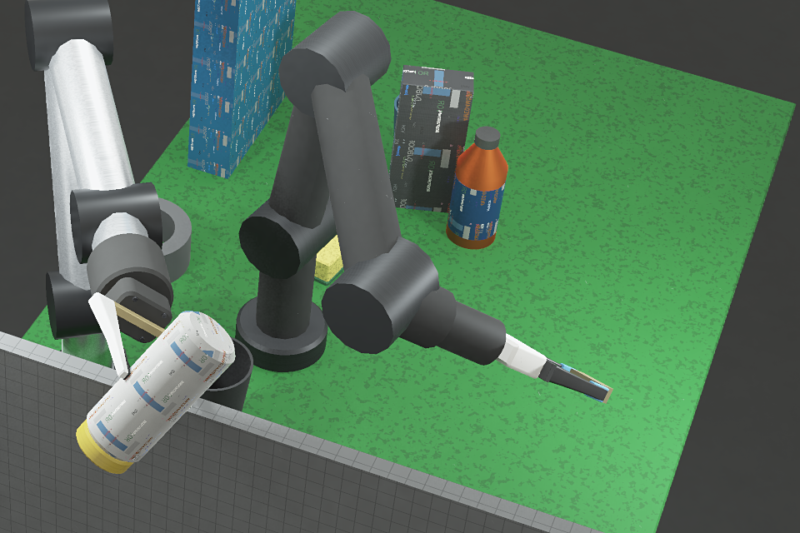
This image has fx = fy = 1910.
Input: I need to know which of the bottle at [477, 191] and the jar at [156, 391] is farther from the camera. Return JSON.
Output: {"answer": "bottle"}
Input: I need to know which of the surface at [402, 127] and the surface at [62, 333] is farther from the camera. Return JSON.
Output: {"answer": "surface at [402, 127]"}
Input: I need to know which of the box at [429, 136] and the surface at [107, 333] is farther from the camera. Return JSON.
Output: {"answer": "box at [429, 136]"}
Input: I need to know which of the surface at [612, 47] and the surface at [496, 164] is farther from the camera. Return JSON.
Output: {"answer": "surface at [612, 47]"}
